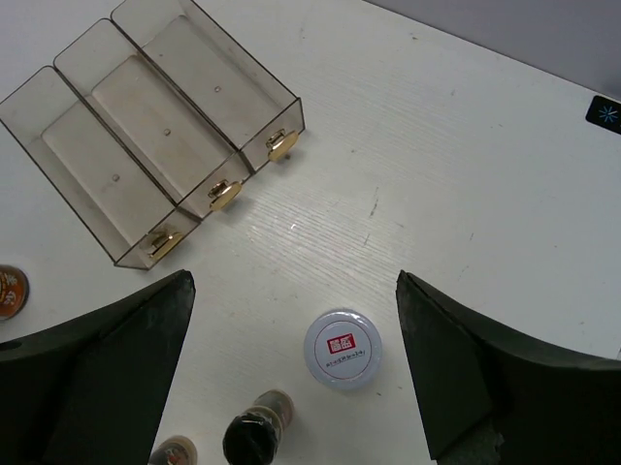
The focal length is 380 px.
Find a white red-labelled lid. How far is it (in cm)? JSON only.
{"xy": [343, 341], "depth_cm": 29.5}
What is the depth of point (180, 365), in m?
0.395
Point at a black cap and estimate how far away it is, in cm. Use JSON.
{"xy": [250, 441], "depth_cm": 27.7}
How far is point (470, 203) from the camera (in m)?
0.402
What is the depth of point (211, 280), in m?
0.409
